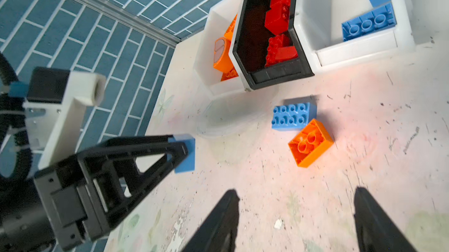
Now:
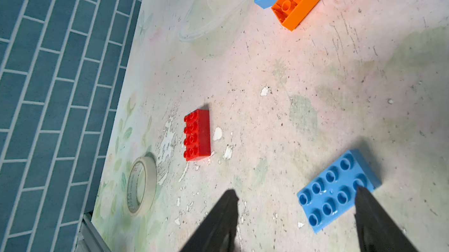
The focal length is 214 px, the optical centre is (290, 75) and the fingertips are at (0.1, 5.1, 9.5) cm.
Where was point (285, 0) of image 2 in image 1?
[301, 139]
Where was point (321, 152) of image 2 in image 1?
out of view
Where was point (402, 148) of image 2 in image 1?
out of view
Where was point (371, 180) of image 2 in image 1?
out of view
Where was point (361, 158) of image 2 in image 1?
out of view
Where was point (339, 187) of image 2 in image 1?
out of view
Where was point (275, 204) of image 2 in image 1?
out of view
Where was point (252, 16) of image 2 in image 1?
[268, 135]
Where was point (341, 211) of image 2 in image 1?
out of view
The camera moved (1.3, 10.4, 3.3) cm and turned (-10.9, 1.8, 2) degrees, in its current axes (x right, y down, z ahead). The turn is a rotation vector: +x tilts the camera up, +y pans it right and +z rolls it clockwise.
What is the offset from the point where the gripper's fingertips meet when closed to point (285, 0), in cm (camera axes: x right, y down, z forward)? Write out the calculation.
Match in image 1: (301, 139)
Lens distortion: small, but non-square pixels can throw off triangulation
Depth ~ 25.7 cm
Right of the camera ~ -0.5 cm
Down from the camera ~ -8.4 cm
Offset = (right, down, depth) - fingertips = (-0.5, -8.4, 25.7) - (0.1, 5.1, 9.5) = (-0.6, -13.5, 16.2) cm
Between the fingers? no
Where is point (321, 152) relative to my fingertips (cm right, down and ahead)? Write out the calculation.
Match in image 1: out of view, so can't triangulate
Depth ~ 20.5 cm
Right of the camera ~ 3.0 cm
Down from the camera ~ 6.9 cm
Offset = (right, down, depth) - fingertips = (3.0, 6.9, 20.5) - (0.1, 5.1, 9.5) = (2.9, 1.8, 11.0) cm
Between the fingers? no
